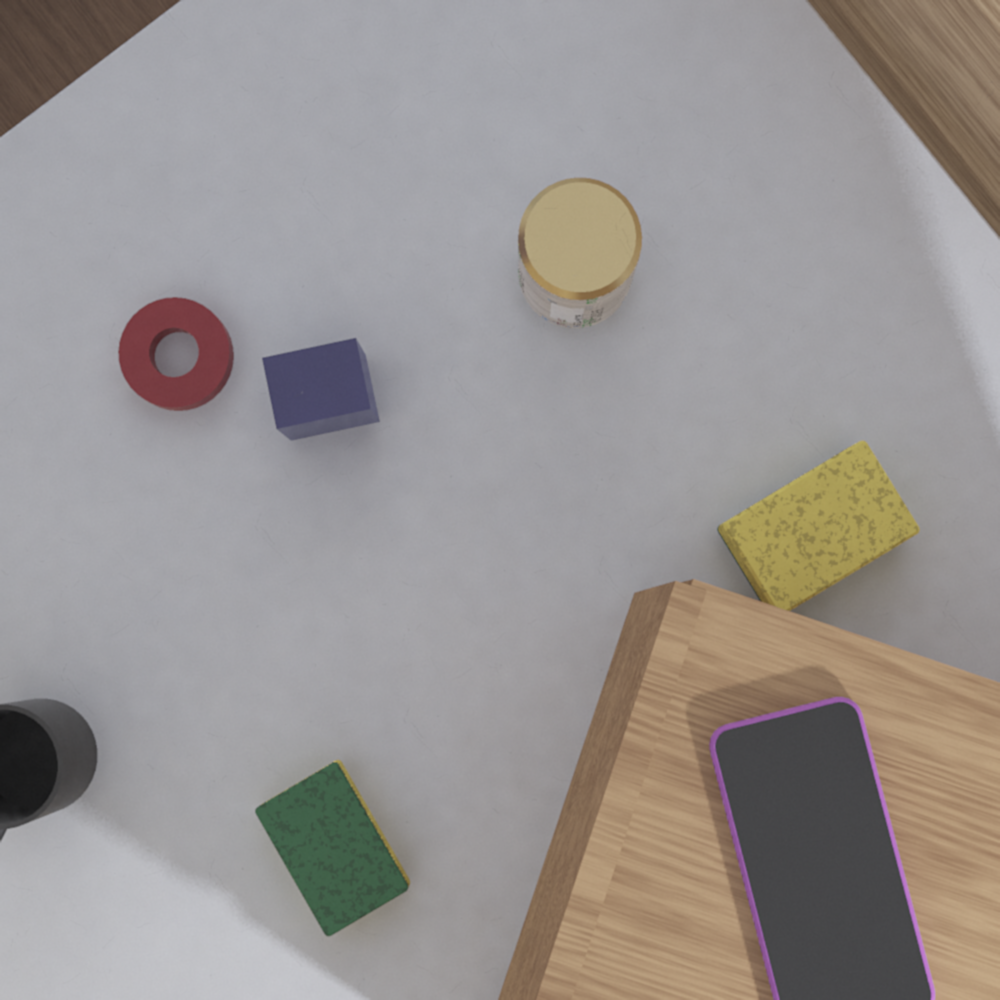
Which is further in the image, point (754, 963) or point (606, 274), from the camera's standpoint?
point (606, 274)

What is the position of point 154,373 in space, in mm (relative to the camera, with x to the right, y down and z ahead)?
(-222, -81, 1164)

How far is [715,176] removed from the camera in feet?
3.897

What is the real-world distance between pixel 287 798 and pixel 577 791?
19.6 cm

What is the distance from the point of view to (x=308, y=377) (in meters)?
1.110

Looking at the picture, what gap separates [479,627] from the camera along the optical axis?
46.04 inches

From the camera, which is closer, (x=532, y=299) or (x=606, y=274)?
(x=606, y=274)

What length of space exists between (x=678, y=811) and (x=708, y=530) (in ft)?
1.159

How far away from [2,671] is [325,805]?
22.9 cm

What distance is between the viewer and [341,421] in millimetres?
1137

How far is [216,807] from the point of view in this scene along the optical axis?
1164 mm

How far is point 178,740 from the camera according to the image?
45.94 inches

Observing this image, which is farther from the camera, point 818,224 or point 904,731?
point 818,224

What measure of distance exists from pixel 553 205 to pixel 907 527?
298mm

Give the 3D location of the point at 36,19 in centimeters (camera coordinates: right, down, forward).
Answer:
(-51.2, -53.1, 200.5)

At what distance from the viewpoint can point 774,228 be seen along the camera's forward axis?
46.65 inches

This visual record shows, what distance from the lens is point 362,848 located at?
1.134 metres

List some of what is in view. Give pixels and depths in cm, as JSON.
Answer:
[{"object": "block", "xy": [320, 389], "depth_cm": 111.0}, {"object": "sponge", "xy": [818, 528], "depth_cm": 113.0}]
